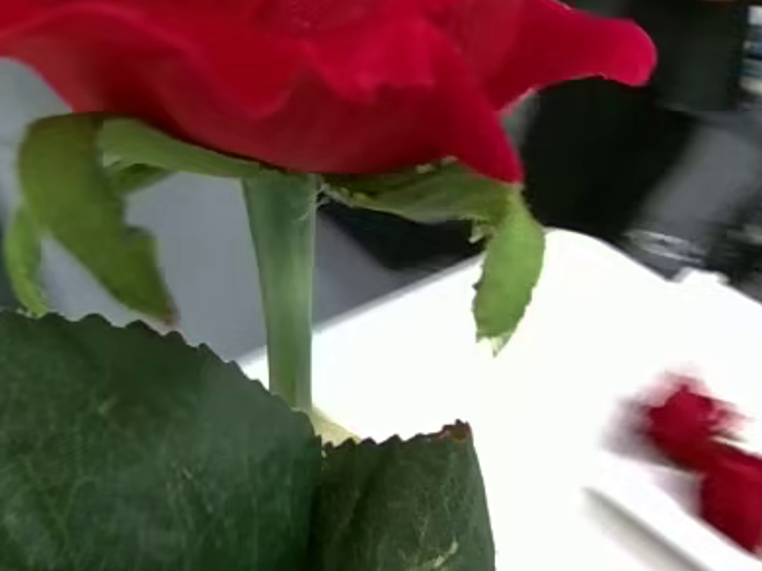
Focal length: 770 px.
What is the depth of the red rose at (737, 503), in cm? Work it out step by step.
Real span ≈ 6.6 cm
Opposite edges: (727, 535), (754, 454)
Span in pixels = √((754 − 727)² + (535 − 454)²) = 85 px
Depth = focal length × real span / span in pixels = 770 × 6.6 / 85 = 59.8 cm
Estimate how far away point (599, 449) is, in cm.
66.4
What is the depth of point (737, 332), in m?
0.78
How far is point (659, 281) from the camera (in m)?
1.01
